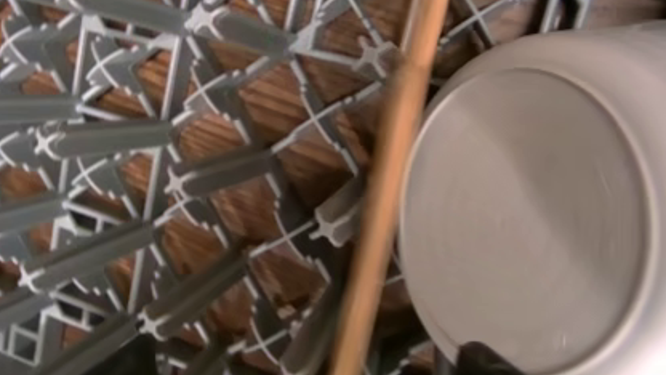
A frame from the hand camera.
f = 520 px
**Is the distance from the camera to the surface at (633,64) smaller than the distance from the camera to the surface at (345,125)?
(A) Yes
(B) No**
A

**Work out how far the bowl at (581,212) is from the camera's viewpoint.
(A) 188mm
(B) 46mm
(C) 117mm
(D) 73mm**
C

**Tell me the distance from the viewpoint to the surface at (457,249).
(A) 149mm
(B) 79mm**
A

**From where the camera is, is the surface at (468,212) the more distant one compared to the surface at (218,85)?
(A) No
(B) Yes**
A

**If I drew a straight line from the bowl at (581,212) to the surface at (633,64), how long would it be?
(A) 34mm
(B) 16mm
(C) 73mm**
A

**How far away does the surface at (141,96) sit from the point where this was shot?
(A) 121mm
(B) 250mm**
B

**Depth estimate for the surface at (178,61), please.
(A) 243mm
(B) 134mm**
A

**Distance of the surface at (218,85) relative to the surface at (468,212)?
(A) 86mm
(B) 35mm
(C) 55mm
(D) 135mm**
D

